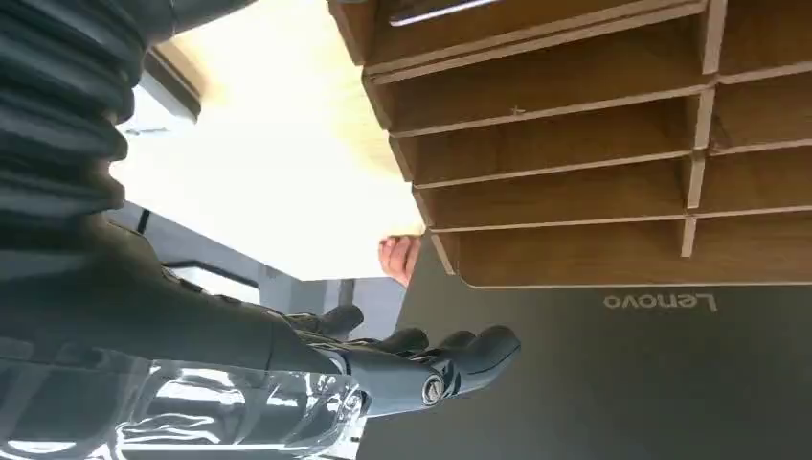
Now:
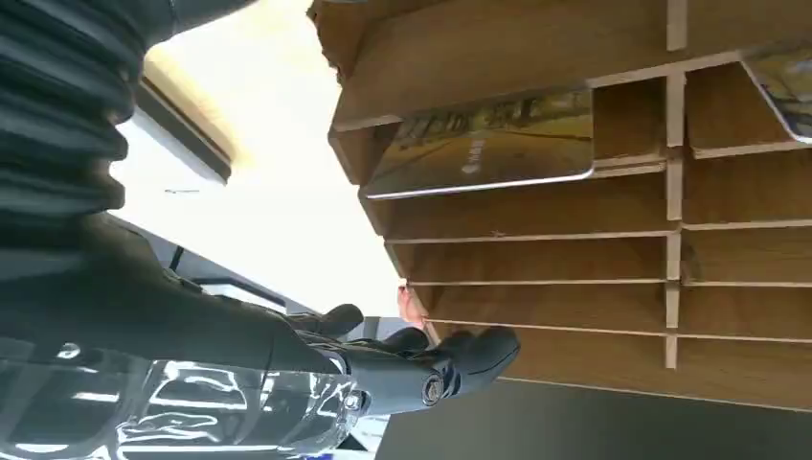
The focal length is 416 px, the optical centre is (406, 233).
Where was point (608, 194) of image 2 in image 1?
[634, 59]
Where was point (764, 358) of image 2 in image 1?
[777, 239]
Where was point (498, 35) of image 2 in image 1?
out of view
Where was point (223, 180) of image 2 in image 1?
[193, 116]
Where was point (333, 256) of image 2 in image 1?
[312, 209]
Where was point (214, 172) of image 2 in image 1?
[183, 106]
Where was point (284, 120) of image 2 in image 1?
[260, 39]
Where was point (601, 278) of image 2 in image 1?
[624, 156]
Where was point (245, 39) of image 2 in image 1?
out of view
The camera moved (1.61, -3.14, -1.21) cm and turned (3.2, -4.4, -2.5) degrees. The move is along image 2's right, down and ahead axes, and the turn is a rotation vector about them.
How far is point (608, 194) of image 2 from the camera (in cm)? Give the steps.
In image 1: (634, 59)
Lens distortion: small
With the camera's turn undone = (634, 59) rotated by (-3.2, 4.4, 2.5) degrees = (679, 89)
Parallax in y = 89 - 194 = -105 px
Pixels from centre = 89 - 233 = -144 px
Depth = (focal length * move down - pixels from centre * move ahead) / parallax = (416 * (-3.14) - (-144) * (-1.21)) / (-105) = (-1306.24 - 174.24) / (-105) = -1480.48 / (-105) = 14.1 cm
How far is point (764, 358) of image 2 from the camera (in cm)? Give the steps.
In image 1: (777, 239)
Lens distortion: small
With the camera's turn undone = (777, 239) rotated by (-3.2, 4.4, 2.5) degrees = (839, 282)
Parallax in y = 282 - 358 = -76 px
Pixels from centre = 282 - 233 = 49 px
Depth = (focal length * move down - pixels from centre * move ahead) / parallax = (416 * (-3.14) - 49 * (-1.21)) / (-76) = (-1306.24 - (-59.29)) / (-76) = -1246.95 / (-76) = 16.4 cm
